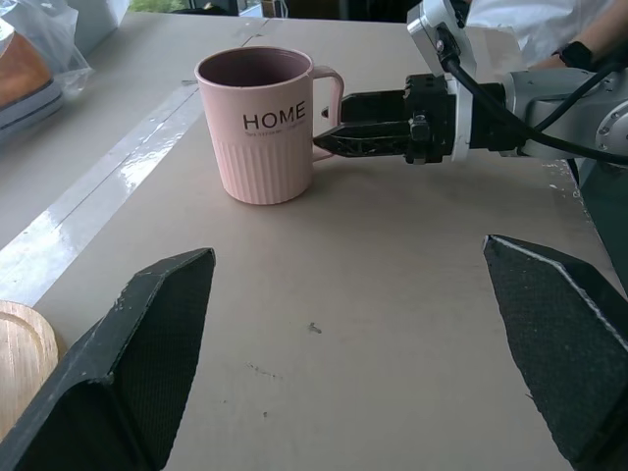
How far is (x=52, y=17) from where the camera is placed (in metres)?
0.432

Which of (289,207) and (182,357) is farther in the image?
(289,207)

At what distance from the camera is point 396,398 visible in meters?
0.197

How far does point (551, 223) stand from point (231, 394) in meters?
0.255

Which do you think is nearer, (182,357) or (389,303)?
(182,357)

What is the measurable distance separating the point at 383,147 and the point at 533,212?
0.416ft

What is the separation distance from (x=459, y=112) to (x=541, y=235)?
0.356 feet

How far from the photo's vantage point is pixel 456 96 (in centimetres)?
25.6

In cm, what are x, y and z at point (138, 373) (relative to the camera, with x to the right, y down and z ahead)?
(-2.9, 2.2, 6.3)

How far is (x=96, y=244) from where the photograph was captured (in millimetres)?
284

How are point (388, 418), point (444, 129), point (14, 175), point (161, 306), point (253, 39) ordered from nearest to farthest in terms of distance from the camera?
1. point (161, 306)
2. point (388, 418)
3. point (444, 129)
4. point (14, 175)
5. point (253, 39)

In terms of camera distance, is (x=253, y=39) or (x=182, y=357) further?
(x=253, y=39)

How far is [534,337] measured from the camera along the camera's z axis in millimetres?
81

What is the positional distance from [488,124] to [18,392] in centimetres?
31.7

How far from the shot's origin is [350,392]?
0.199 meters

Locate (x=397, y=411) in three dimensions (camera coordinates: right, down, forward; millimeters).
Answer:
(42, 88, 193)

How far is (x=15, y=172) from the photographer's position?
1.179ft

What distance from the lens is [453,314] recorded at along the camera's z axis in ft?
0.757

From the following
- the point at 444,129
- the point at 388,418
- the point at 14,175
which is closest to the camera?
the point at 388,418

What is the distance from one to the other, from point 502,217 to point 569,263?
23.9cm

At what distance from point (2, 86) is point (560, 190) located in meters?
0.530

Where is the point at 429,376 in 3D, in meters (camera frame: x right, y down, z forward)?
(0.061, 0.074, 0.205)

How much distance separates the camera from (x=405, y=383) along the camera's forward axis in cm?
20.2
